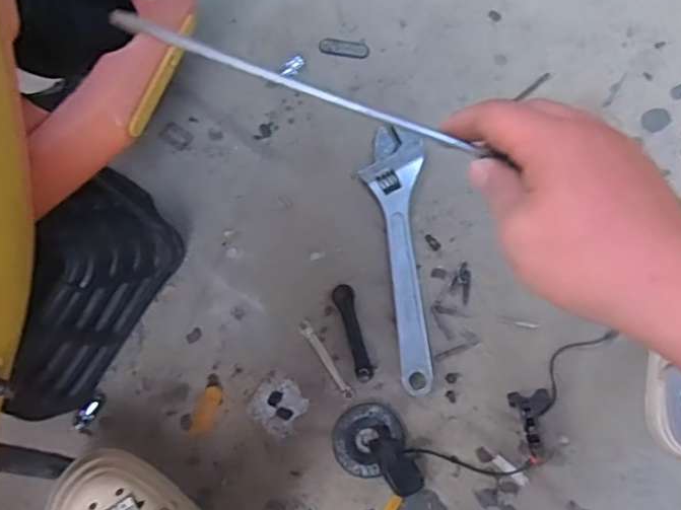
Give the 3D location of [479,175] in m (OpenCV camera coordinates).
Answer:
(0.072, -0.041, 0.296)

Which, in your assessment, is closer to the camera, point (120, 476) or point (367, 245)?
point (120, 476)

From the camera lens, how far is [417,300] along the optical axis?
0.750 m

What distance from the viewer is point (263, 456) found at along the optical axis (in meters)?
0.751

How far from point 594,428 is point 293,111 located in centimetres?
58.1

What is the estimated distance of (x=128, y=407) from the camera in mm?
775

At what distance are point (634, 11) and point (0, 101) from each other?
797 millimetres

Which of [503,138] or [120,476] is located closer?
[503,138]

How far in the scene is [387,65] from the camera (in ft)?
2.720

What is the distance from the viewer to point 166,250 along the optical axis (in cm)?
72.8

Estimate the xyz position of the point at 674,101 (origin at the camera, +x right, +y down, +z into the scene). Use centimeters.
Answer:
(46.5, -21.4, 77.1)

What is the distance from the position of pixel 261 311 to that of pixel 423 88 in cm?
38.1

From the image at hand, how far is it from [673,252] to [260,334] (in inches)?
24.21

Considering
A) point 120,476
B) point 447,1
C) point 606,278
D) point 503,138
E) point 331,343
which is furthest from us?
point 447,1

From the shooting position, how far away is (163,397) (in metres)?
0.771

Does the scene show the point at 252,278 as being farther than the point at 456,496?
Yes

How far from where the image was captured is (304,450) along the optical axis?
2.457ft

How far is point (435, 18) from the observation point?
83.3 cm

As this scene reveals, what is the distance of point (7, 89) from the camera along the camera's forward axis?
42.8 centimetres

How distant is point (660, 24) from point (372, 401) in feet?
2.191

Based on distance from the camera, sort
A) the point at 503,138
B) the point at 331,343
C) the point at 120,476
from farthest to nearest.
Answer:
the point at 331,343
the point at 120,476
the point at 503,138

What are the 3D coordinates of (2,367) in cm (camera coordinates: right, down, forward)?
(-29.7, 9.9, 55.6)

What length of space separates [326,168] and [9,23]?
443 mm
